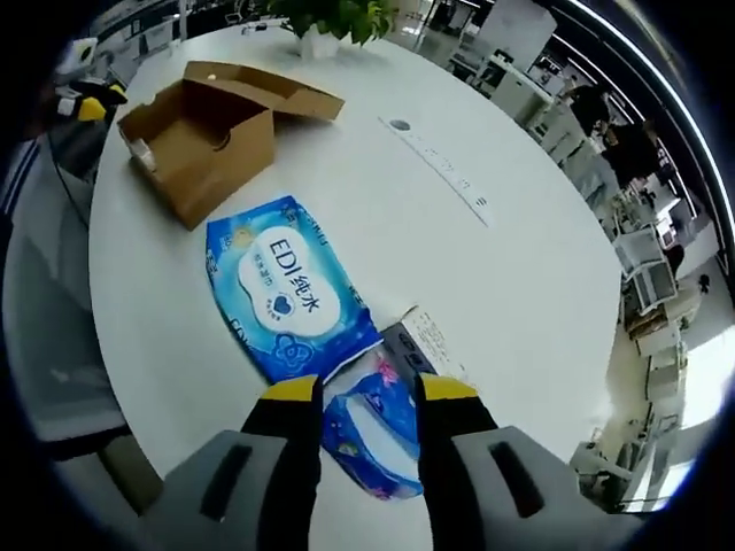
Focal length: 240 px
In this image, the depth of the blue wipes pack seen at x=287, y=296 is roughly 7.7 inches.
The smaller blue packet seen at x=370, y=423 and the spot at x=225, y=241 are 7.8 inches apart.
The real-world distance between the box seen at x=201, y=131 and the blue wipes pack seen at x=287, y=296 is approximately 14.1 inches.
